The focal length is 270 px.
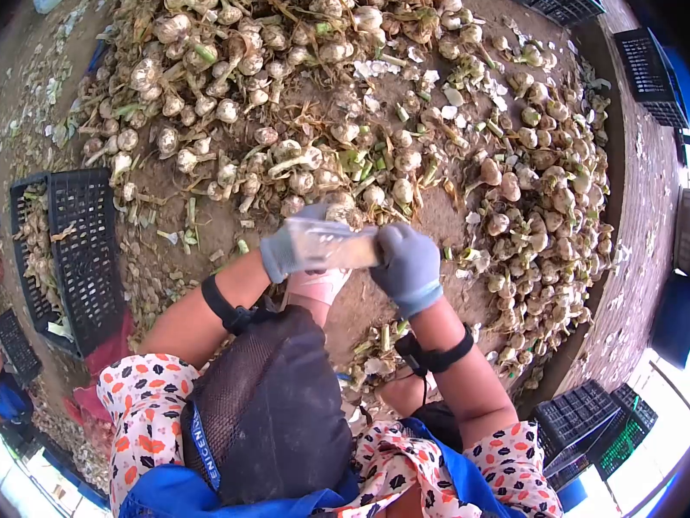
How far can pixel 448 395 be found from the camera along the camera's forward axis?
32.0 cm

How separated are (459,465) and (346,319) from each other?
0.427m

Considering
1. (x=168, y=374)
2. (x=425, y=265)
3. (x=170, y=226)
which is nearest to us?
(x=168, y=374)

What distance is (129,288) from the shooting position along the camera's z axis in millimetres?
543

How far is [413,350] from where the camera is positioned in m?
0.370

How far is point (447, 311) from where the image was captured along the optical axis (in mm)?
331

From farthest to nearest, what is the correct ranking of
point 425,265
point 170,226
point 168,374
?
point 170,226
point 425,265
point 168,374

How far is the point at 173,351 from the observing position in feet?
0.810

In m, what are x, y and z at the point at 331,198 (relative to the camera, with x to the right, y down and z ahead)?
(-0.023, -0.110, 0.471)

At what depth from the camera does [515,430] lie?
8.29 inches

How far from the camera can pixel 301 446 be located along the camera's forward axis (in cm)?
12.5

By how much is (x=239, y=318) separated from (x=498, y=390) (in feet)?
1.179

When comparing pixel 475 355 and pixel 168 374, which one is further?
pixel 475 355

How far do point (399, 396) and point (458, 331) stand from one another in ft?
1.220

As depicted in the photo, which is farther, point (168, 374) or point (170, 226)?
point (170, 226)

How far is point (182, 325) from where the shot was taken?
259mm

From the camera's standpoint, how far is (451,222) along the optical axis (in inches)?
21.30

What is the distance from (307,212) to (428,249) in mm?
157

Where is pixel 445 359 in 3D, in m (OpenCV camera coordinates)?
(0.136, 0.133, 0.319)

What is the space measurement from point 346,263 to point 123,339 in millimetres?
727

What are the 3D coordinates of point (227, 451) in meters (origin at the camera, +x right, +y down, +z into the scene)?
(-0.064, 0.109, 0.109)

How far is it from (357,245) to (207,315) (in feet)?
0.626
